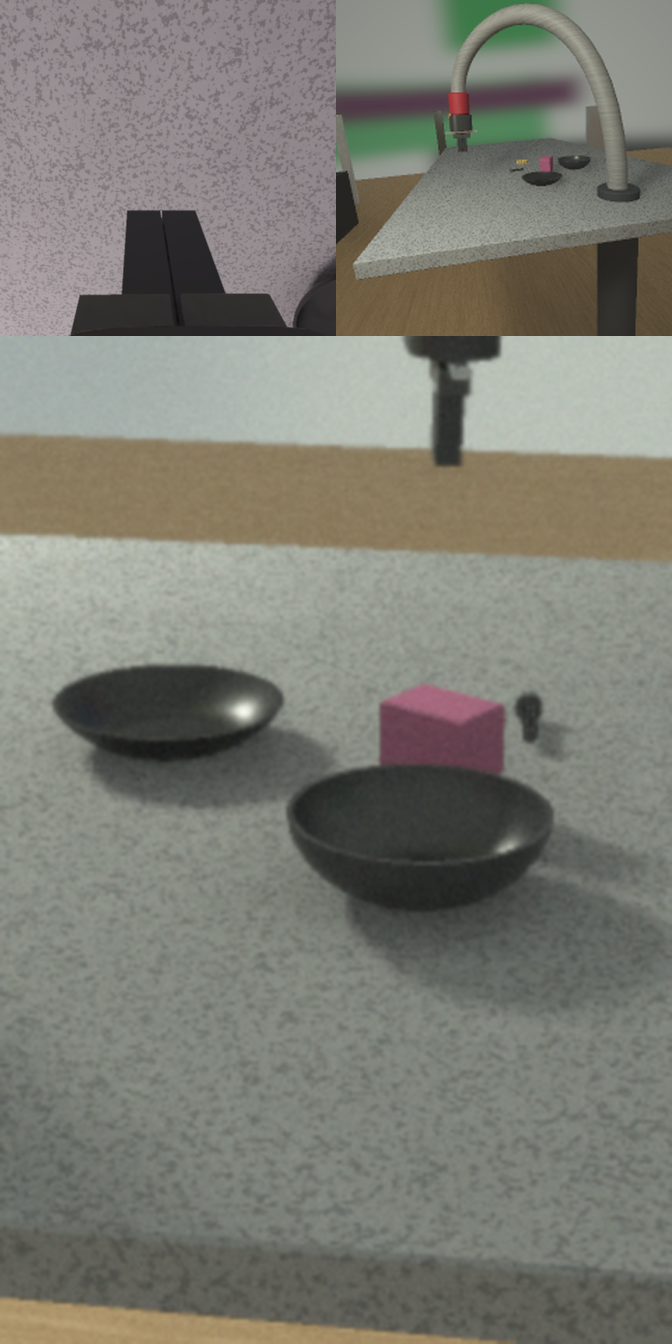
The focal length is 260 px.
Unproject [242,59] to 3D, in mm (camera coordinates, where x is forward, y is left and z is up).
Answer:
(182, -49, 73)

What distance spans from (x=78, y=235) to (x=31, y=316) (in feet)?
0.433

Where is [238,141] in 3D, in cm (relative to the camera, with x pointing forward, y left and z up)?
(20.7, -5.3, 2.0)

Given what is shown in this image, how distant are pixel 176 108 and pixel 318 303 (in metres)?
0.247

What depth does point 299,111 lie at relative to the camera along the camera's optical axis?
0.656ft

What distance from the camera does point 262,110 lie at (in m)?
0.198

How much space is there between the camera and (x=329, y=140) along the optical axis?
0.211 meters

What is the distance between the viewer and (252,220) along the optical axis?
0.239 meters

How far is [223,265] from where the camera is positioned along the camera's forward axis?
0.854ft

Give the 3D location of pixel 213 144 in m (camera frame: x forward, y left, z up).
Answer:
(0.207, -0.034, 0.018)

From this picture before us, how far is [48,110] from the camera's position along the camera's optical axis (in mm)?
186

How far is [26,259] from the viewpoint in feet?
0.802

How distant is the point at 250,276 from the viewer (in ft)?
0.879

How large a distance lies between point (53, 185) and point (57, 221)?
37mm

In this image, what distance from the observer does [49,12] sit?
16.1 centimetres
